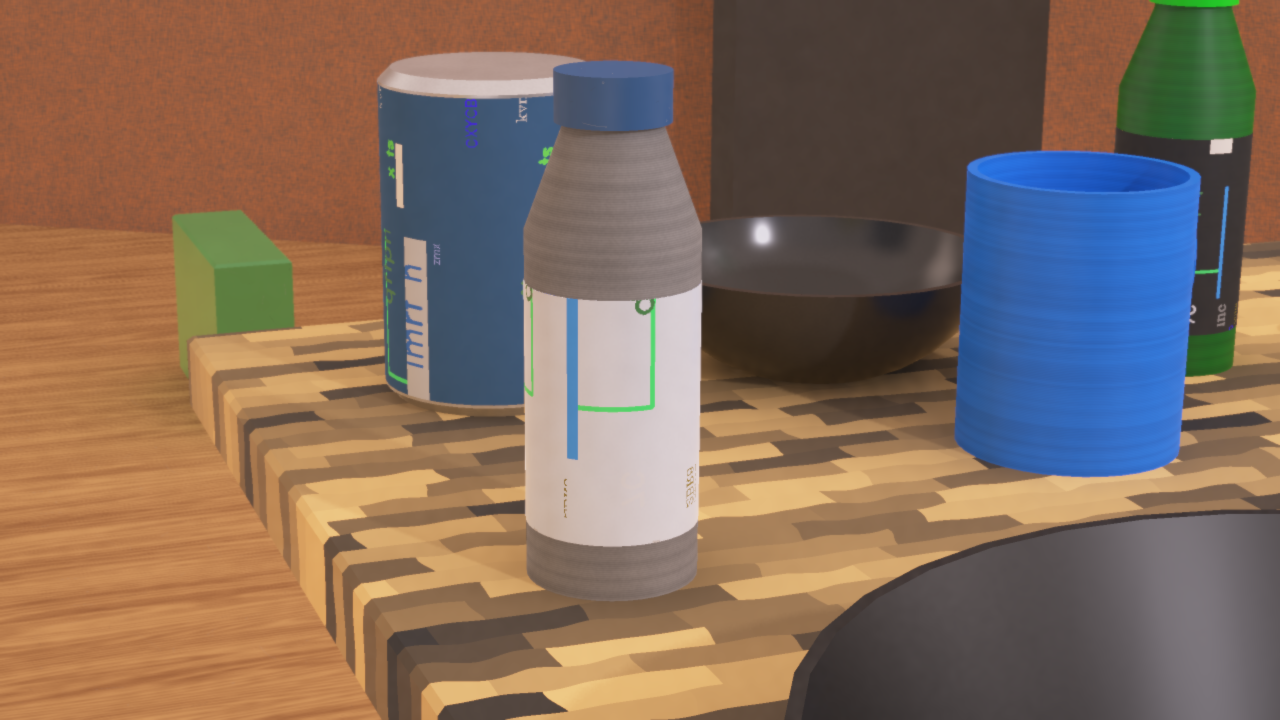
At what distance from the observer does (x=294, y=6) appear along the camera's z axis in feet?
11.699

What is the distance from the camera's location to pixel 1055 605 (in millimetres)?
467

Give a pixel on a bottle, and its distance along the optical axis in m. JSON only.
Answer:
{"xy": [612, 343], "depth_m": 0.532}

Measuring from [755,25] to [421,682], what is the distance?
269.1 cm

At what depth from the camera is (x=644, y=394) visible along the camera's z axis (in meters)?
0.537

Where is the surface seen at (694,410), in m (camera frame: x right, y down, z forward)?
(0.014, 0.013, 0.552)

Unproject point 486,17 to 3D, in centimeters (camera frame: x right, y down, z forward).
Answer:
(-25.0, -55.7, 349.7)

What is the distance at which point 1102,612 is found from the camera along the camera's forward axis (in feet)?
1.546

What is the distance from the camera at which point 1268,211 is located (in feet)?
10.835

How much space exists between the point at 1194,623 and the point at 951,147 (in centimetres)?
286.8

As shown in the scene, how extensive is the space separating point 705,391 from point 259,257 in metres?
1.956

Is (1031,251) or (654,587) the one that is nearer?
(654,587)

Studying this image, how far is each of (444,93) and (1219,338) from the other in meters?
0.286

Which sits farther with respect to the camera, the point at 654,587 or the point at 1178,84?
the point at 1178,84

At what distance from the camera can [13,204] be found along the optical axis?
3780mm

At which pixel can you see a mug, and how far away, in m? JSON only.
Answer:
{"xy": [1075, 311], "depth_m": 0.633}

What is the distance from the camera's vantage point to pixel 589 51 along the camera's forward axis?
3474 mm

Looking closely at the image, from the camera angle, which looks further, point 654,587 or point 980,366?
point 980,366

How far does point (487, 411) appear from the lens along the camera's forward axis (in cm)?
69.8
